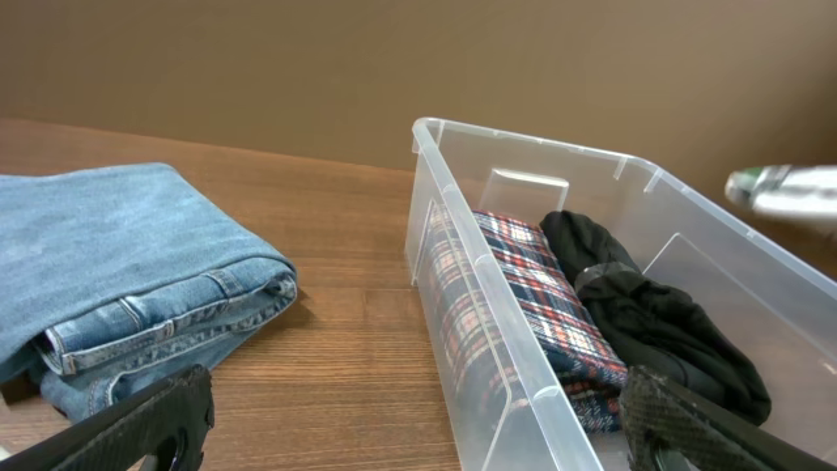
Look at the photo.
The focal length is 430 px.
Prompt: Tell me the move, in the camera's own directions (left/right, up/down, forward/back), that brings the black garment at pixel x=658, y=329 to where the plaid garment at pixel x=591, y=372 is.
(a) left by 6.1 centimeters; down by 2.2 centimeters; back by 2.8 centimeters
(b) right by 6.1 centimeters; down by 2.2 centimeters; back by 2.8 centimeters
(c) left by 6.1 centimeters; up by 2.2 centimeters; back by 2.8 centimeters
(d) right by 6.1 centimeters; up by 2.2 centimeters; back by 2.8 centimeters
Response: a

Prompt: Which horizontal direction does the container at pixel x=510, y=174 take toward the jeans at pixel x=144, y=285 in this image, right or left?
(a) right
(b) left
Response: b

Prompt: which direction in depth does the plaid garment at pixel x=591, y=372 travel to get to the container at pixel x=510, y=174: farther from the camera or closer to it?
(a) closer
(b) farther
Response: b

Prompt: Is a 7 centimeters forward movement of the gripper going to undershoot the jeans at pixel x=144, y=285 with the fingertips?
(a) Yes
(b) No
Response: a

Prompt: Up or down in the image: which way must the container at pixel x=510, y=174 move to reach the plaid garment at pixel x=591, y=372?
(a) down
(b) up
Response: a

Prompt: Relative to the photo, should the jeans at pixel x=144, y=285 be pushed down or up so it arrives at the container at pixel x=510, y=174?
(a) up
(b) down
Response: a

